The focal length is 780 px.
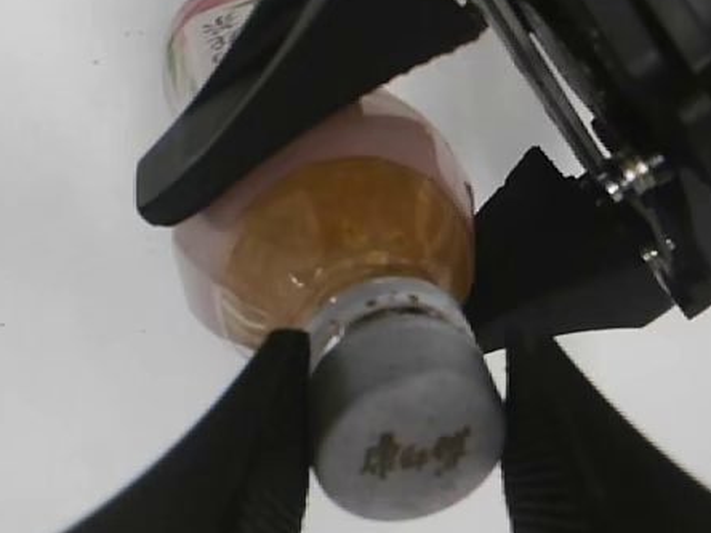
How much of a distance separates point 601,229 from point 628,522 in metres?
0.109

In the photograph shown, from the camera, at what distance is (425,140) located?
6.14 inches

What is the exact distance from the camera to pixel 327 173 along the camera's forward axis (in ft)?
0.458

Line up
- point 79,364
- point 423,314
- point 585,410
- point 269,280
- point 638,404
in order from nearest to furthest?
point 585,410
point 423,314
point 269,280
point 79,364
point 638,404

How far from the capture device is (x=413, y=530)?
1.362 feet

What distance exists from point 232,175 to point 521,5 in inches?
2.41

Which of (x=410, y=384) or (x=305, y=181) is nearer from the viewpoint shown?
(x=410, y=384)

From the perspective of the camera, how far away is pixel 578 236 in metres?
0.174

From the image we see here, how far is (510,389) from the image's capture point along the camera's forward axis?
0.110m

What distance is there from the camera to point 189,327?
0.335m

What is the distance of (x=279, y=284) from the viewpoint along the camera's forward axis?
13.8 cm

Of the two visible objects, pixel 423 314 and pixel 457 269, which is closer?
pixel 423 314

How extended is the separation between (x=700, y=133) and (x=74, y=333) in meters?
0.268

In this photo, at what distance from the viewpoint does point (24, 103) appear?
283 millimetres

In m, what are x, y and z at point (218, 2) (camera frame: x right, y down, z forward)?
(-0.043, -0.083, 0.249)

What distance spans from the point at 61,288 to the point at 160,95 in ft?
0.281

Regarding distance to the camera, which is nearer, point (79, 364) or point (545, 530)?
point (545, 530)

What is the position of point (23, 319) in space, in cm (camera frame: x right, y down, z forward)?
(-12.7, 2.0, 31.7)

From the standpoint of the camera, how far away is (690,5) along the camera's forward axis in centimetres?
11.7

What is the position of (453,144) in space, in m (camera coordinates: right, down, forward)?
(0.042, -0.052, 0.329)

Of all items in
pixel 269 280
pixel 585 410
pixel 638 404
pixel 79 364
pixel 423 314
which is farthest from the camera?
pixel 638 404

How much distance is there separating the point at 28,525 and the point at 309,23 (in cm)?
30.8

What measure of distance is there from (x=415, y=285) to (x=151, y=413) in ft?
0.830
